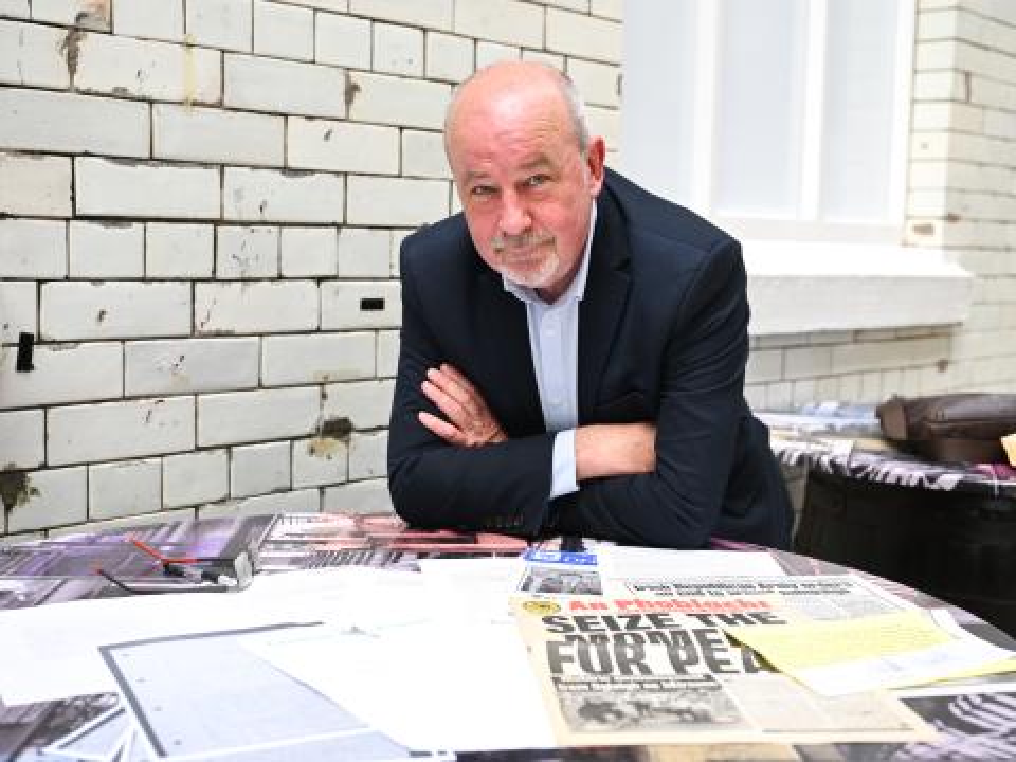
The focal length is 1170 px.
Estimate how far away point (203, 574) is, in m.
1.396
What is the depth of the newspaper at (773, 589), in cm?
139.1
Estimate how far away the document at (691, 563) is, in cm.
153.3
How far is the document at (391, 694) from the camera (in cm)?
107.9
